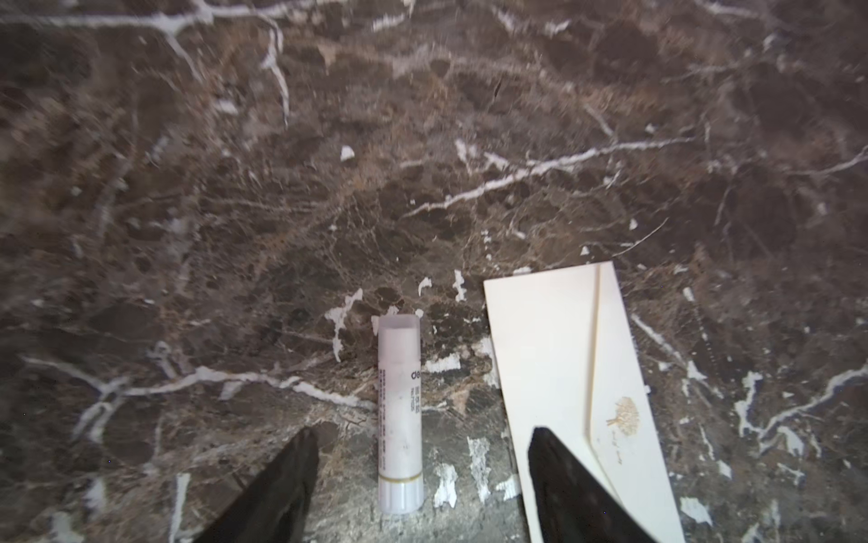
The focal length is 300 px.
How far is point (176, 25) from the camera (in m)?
0.207
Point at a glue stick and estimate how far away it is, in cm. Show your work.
Position in the image: (399, 414)
Opposite edges: (377, 414), (421, 413)
Size in the image = sqrt((421 - 377)^2 + (414 - 413)^2) = 44 px
Actual size: about 2.4 cm
Depth = focal length * actual size / size in the image = 300 * 2.4 / 44 = 16.4 cm
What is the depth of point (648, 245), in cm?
24.5
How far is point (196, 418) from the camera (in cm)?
16.9
